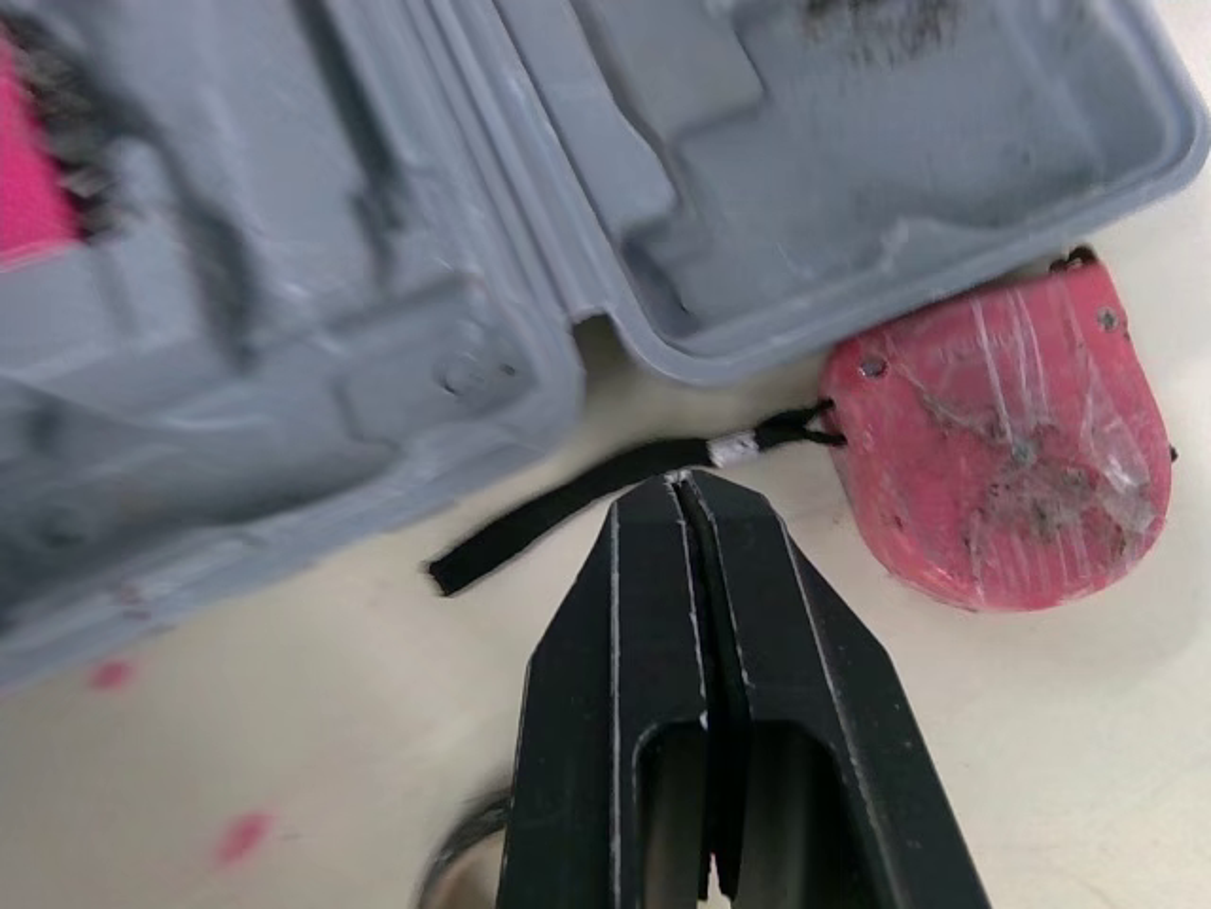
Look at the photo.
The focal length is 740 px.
I'm about to grab the red tape measure near (x=992, y=464). How wide is it? 60 mm
How far from the camera would you say the red tape measure near (x=992, y=464) is? 132 mm
